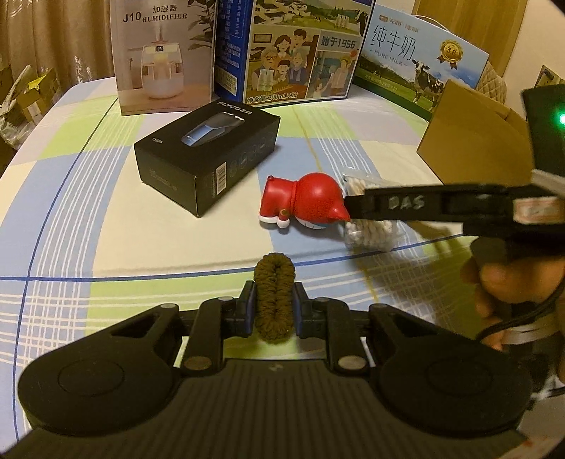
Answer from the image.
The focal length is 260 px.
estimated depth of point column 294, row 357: 15.6 cm.
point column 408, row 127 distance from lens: 41.1 cm.
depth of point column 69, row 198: 20.7 cm.
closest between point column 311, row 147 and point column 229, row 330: Point column 229, row 330.
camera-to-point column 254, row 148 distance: 24.7 cm.
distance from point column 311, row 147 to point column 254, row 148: 9.2 cm.
